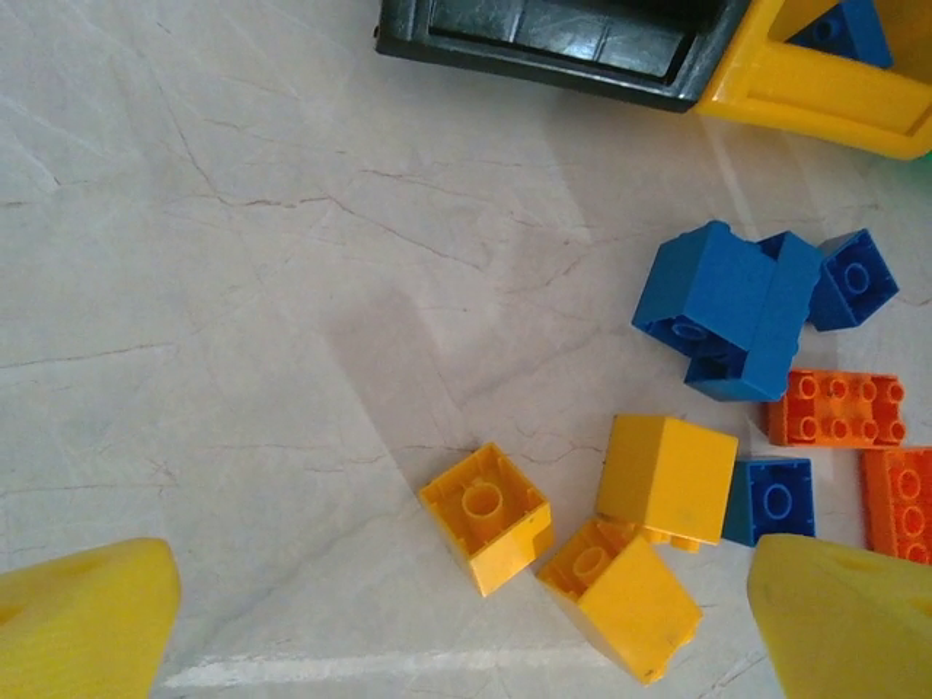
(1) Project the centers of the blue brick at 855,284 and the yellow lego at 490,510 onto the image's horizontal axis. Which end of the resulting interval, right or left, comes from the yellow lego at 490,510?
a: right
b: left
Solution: b
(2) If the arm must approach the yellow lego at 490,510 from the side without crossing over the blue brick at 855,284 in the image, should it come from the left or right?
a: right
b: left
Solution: b
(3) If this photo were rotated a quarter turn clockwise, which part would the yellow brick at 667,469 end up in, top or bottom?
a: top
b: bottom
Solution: b
